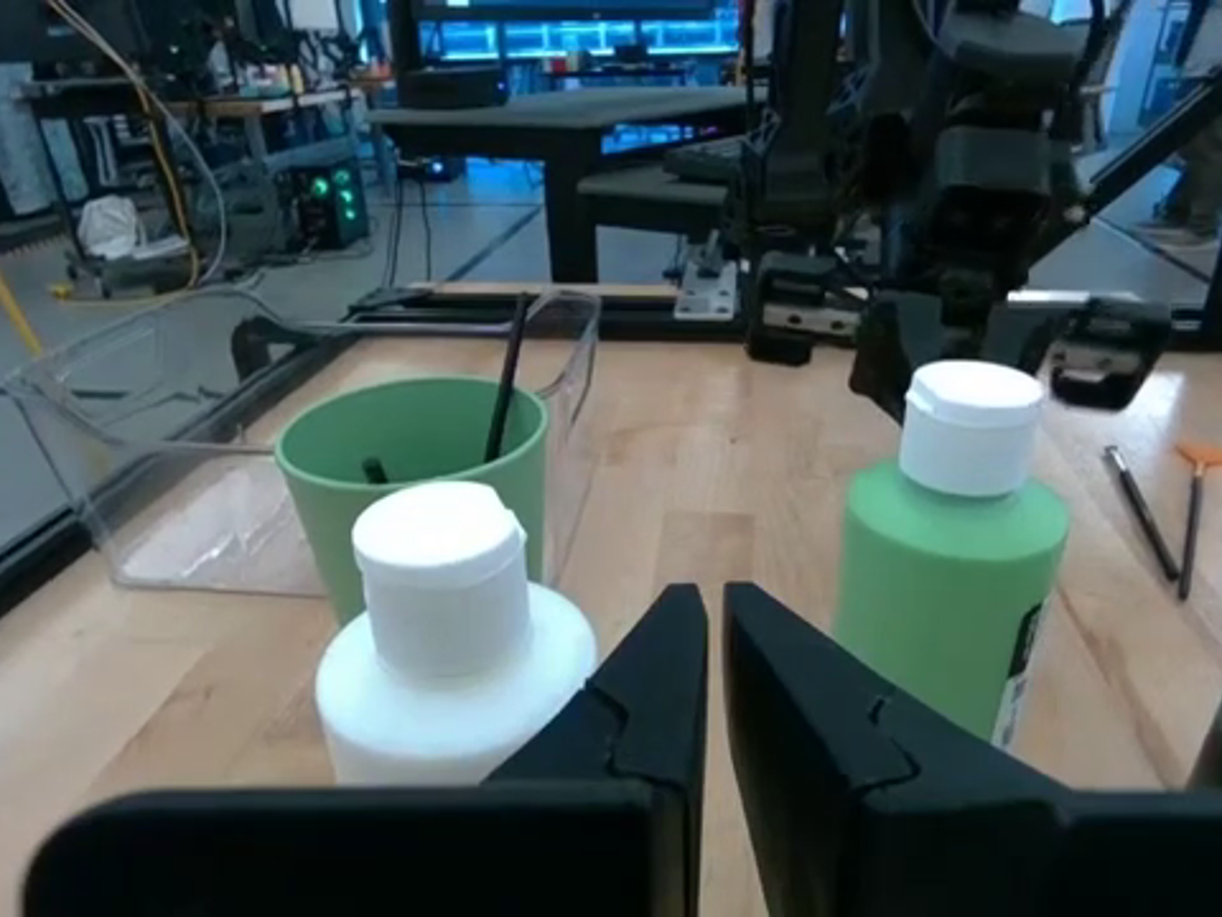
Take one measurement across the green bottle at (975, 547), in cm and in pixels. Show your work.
Actual span ≈ 4.6 cm
Endpoints: (845, 512), (1054, 569)
Span in the image = √((1054 − 845)² + (569 − 512)²) = 217 px
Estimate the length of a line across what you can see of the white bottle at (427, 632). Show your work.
Actual span ≈ 4.5 cm
Endpoints: (339, 632), (591, 632)
Span in the image = 591 − 339 = 252 px
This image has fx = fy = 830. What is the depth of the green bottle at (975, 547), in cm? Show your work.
Depth = focal length × actual span / span in the image = 830 × 4.6 / 217 = 17.6 cm
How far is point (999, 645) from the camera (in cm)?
18.2
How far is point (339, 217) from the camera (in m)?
4.201
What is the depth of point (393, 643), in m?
0.133
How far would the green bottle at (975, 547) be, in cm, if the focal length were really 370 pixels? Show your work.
Depth = focal length × actual span / span in the image = 370 × 4.6 / 217 = 7.8 cm
